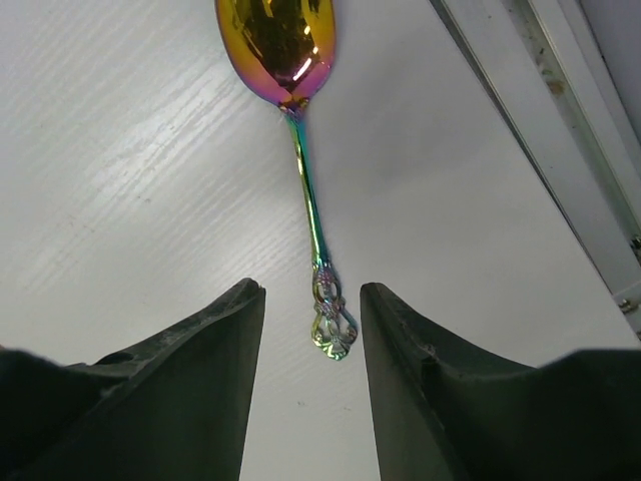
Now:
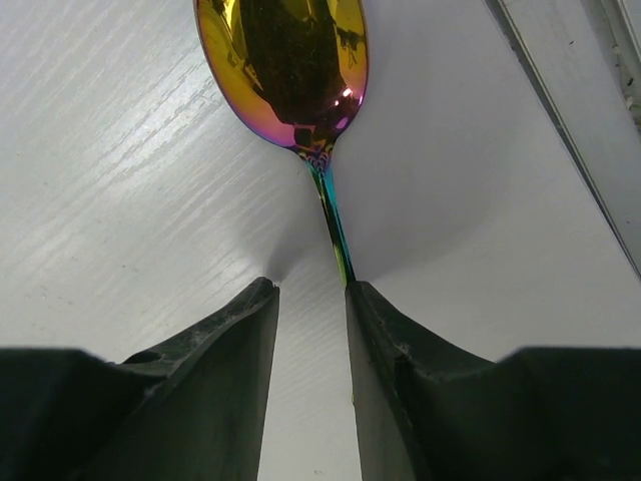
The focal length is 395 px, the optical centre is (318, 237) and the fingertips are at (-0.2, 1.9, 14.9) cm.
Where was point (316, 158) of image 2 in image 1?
[293, 112]
